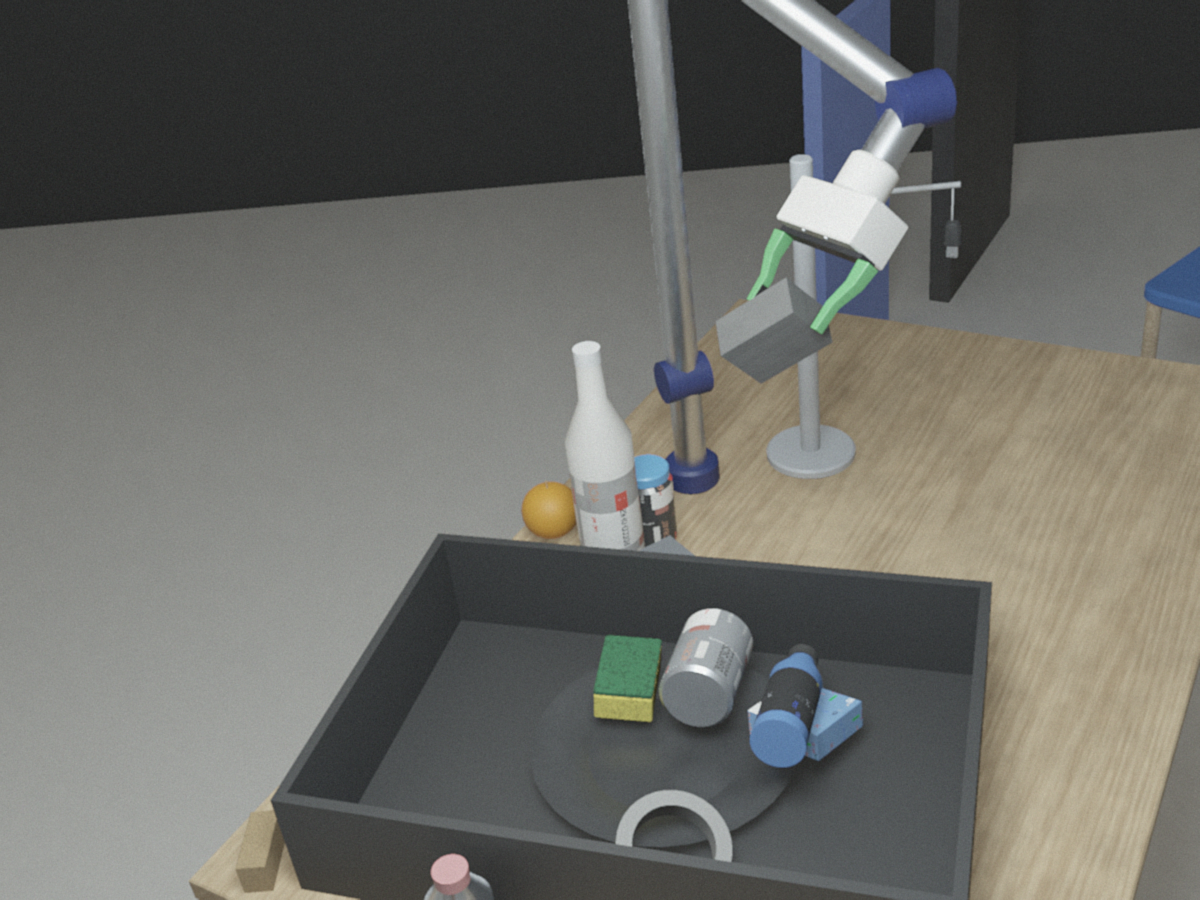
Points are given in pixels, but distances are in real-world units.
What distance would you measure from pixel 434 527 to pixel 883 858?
1.81 metres

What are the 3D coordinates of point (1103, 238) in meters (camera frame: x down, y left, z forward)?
(-0.582, -1.385, 3.706)

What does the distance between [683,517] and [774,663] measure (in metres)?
0.30

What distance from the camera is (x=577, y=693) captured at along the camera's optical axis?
55.78 inches

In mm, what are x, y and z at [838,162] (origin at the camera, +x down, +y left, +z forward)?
(-620, -514, 2907)

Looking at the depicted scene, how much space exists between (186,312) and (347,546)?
1423 mm

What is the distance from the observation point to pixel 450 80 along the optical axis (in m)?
4.34

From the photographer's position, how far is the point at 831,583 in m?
1.38

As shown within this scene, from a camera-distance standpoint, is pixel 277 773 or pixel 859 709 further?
pixel 277 773

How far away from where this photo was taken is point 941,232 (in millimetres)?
3396

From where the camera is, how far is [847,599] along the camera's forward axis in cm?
138.9

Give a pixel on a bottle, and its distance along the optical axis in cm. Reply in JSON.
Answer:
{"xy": [788, 709], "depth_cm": 122.1}

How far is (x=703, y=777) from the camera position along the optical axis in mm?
1316

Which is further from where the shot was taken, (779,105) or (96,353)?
(779,105)

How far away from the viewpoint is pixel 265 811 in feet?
4.28

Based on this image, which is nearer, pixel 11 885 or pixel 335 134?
pixel 11 885

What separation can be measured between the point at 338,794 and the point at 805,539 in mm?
638

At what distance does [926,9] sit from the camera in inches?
162.54

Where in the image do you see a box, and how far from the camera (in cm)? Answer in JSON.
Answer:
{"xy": [260, 853], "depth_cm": 126.1}
